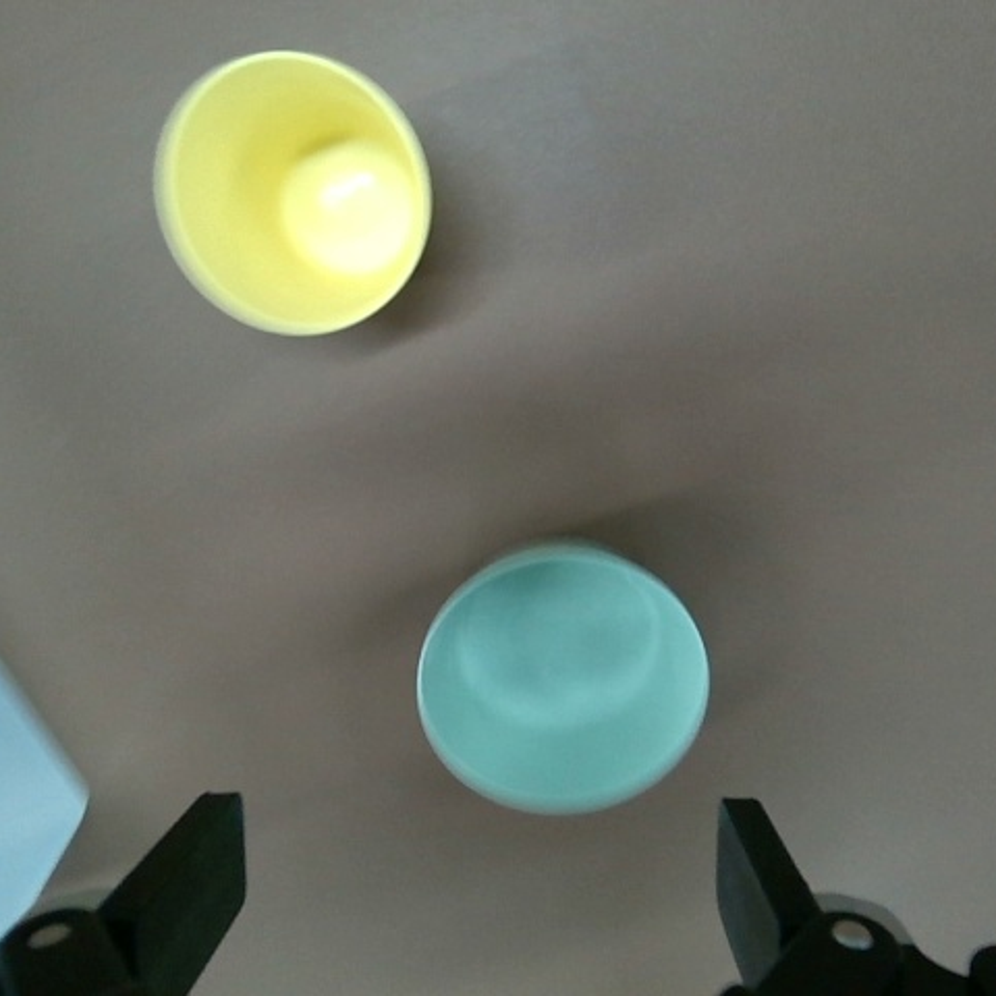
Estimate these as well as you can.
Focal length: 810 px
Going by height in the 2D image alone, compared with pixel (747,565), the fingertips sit lower.
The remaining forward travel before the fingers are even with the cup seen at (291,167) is 14 cm.
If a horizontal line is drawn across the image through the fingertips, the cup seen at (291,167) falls above it.
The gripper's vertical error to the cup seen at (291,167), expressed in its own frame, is 17 cm up.
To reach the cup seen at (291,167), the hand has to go left.
